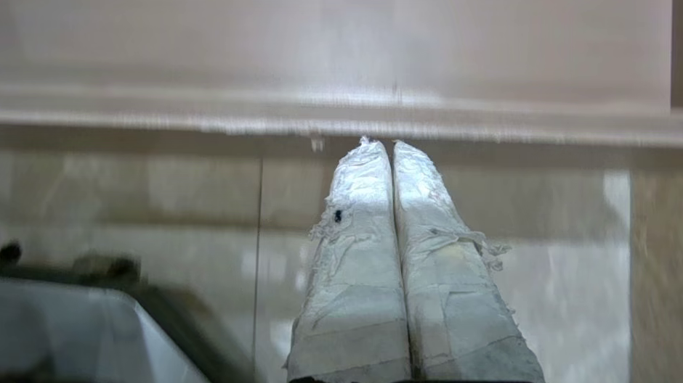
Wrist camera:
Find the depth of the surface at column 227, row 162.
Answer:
about 26.5 inches
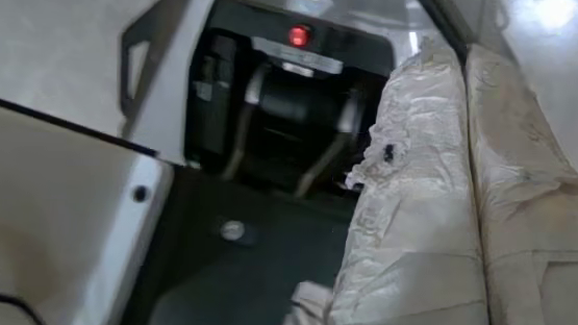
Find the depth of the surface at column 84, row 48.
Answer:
about 50.8 inches
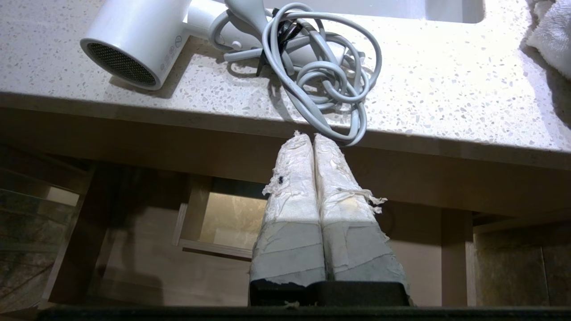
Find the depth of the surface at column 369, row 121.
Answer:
about 9.9 inches
